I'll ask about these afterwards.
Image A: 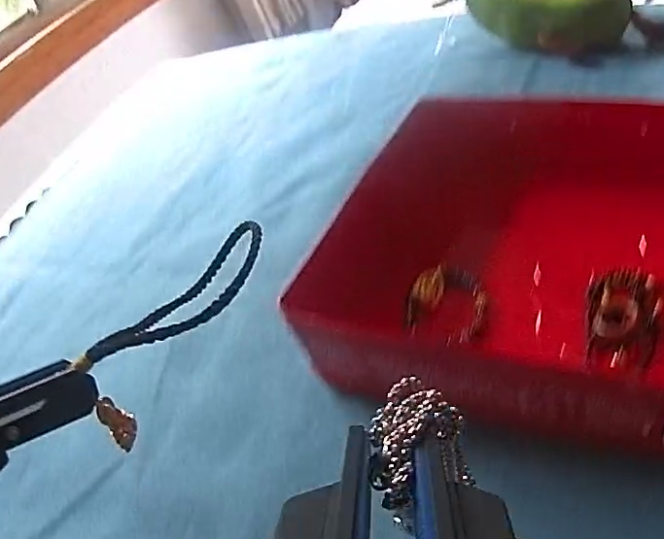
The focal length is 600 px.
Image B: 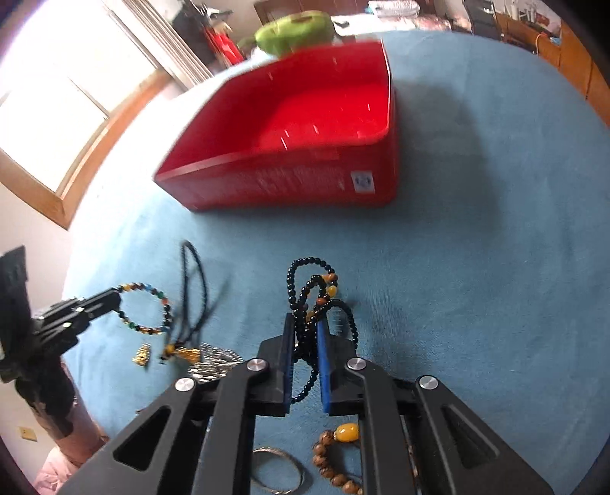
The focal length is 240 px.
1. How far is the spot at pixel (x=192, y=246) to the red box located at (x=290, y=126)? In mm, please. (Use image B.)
~188 millimetres
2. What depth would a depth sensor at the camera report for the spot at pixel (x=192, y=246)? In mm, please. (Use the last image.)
The depth is 234 millimetres.
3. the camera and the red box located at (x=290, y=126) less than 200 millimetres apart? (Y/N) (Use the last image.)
N
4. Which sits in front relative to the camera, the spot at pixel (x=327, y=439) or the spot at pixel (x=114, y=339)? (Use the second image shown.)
The spot at pixel (x=327, y=439), it seems.
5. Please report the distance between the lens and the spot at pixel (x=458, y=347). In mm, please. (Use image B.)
Its depth is about 120 millimetres.
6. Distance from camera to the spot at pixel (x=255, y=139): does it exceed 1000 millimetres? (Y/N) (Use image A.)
N
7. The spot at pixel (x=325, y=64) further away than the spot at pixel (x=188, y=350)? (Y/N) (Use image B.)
Y
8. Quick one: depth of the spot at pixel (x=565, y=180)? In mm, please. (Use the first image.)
Around 431 millimetres.
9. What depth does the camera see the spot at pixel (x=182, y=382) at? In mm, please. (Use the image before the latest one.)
About 427 millimetres from the camera.
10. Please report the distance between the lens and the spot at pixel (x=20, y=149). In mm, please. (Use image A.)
Somewhere near 1487 millimetres.
